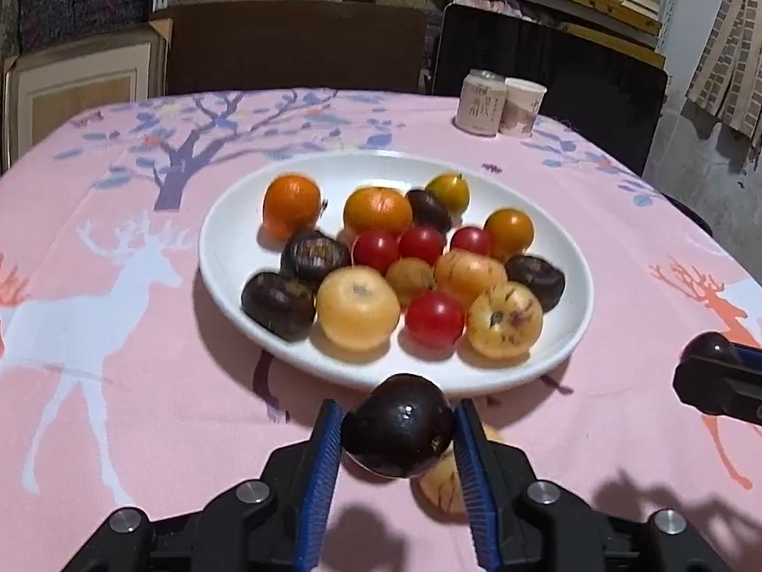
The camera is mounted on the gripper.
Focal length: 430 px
Prompt: Which side of the dark purple fruit at 396,434, right or left from the camera's view, is farther from the paper cup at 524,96 for a hand to reach in?
Response: Left

Prompt: Were the photo reflected across its horizontal midline, where would the paper cup end up, right or left?
Response: Right

Prompt: If an ultrasonic sensor beside the lens pinged both, which echo would return last: the dark purple fruit at 396,434 or the paper cup?
Response: The paper cup

Prompt: If the rule is 'grab the paper cup unless it is farther from the camera than the red tomato at 435,315', should the paper cup be grabbed?
Response: No

